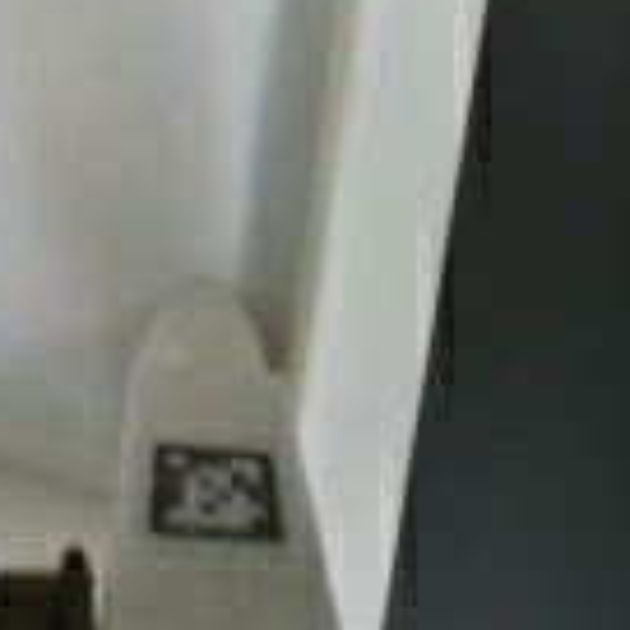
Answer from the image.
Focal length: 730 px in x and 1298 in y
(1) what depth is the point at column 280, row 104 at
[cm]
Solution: 17.5 centimeters
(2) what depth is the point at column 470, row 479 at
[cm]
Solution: 20.4 centimeters
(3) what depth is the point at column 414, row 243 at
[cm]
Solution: 16.0 centimeters
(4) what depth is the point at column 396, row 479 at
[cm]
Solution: 16.9 centimeters
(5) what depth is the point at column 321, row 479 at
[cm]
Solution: 16.6 centimeters
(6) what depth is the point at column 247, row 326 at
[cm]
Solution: 17.6 centimeters
